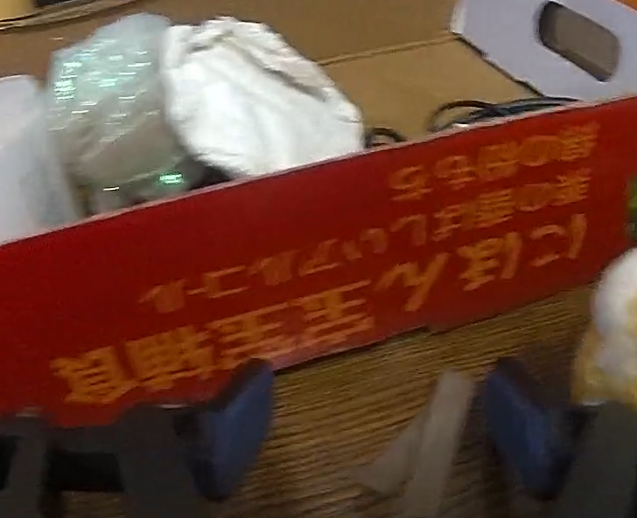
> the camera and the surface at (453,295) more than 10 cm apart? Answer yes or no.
yes
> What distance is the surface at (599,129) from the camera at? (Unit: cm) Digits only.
16
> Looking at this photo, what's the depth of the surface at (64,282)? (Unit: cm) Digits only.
14
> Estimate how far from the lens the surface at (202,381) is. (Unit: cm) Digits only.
17
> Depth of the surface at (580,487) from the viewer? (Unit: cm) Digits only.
7
